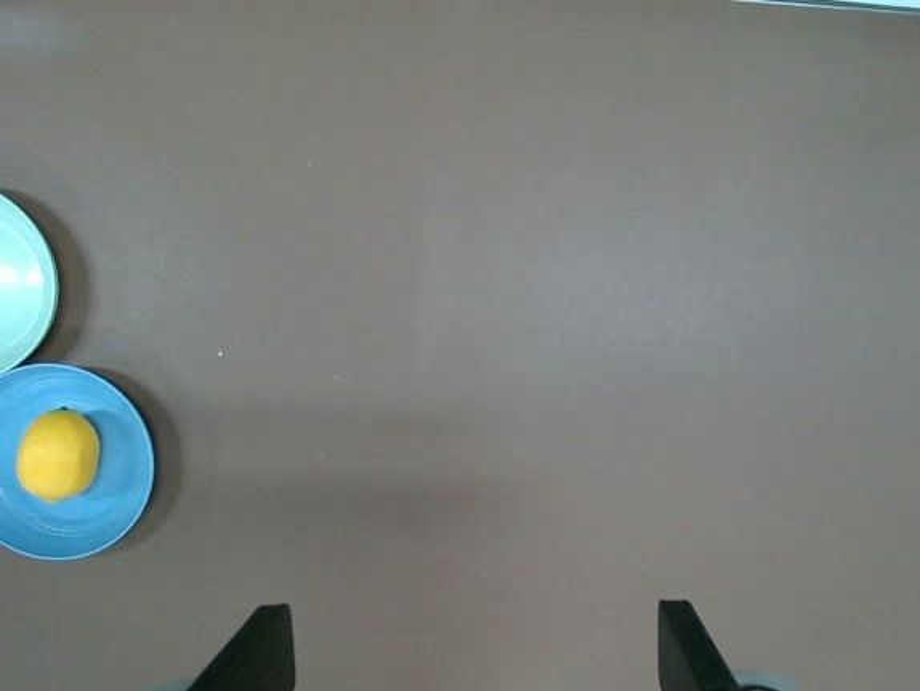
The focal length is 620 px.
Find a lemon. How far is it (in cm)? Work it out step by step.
Location: (60, 457)
Endpoints: (38, 498), (81, 413)
Span in pixels = √((81 − 38)² + (498 − 413)²) = 95 px
True span ≈ 8.7 cm
Distance = focal length × true span ÷ span in pixels = 620 × 8.7 ÷ 95 = 56.8 cm
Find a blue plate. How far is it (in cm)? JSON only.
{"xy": [121, 483], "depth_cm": 63.1}
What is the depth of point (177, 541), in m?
0.65
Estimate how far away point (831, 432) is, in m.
0.64
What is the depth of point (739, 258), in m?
0.62
